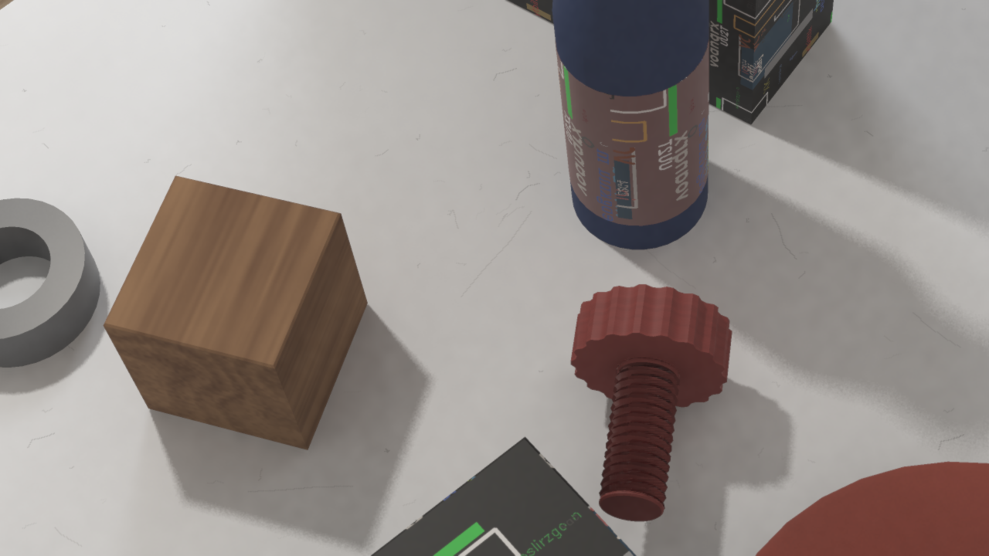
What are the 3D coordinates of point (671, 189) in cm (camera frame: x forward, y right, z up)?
(60.5, 5.6, 2.8)

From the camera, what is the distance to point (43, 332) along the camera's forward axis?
619 millimetres

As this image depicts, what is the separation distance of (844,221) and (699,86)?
88 millimetres

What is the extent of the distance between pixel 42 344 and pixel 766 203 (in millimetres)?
245

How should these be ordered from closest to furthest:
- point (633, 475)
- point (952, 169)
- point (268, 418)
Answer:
point (633, 475) < point (268, 418) < point (952, 169)

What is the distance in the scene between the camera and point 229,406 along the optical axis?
0.593 m

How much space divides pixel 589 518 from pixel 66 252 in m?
0.220

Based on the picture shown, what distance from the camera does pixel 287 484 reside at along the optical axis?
59.9 centimetres

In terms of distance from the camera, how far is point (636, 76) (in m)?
0.550

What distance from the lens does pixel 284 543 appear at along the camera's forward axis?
588 millimetres

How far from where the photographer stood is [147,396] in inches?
23.92

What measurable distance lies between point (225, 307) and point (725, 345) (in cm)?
15.1

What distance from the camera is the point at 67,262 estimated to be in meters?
0.627

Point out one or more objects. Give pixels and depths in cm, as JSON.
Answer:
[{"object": "block", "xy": [239, 311], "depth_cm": 56.7}]

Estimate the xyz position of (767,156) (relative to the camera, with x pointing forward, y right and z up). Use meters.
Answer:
(0.646, 0.093, 0.041)

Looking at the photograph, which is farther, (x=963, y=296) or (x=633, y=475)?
(x=963, y=296)

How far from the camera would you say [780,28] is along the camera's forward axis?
2.063 feet

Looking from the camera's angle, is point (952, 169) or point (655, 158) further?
point (952, 169)
